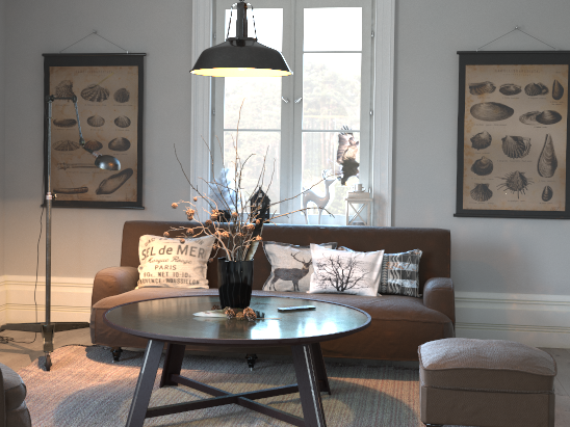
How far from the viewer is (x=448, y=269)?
19.1 ft

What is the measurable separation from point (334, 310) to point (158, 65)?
275 cm

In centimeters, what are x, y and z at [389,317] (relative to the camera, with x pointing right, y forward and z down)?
(58, 520, 58)

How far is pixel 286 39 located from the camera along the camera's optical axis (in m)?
6.54

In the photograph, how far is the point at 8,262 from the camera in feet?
22.5

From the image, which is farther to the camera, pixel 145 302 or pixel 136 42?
pixel 136 42

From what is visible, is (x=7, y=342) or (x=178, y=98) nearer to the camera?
(x=7, y=342)

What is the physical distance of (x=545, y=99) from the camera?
625 cm

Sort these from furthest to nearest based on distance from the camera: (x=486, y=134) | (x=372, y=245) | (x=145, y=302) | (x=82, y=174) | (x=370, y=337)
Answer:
(x=82, y=174) > (x=486, y=134) > (x=372, y=245) > (x=370, y=337) > (x=145, y=302)

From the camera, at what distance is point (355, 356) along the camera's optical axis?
17.1 feet

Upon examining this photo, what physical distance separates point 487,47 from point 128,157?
2.65 m

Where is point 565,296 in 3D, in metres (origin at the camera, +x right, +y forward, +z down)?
(1.90, 6.34, 0.56)

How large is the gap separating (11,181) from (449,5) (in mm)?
3427

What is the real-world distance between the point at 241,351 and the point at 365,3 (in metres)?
2.67

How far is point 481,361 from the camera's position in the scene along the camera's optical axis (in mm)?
3889

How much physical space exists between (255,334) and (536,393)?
119cm

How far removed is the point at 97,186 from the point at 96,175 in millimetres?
84

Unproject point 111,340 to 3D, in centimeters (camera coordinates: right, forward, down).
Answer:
(-102, 541, 74)

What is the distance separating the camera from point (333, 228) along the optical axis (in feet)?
19.6

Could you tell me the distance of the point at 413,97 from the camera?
21.0ft

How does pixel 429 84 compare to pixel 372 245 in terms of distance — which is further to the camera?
pixel 429 84

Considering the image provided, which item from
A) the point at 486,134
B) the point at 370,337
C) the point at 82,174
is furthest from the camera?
the point at 82,174

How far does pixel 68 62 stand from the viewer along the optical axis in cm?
668
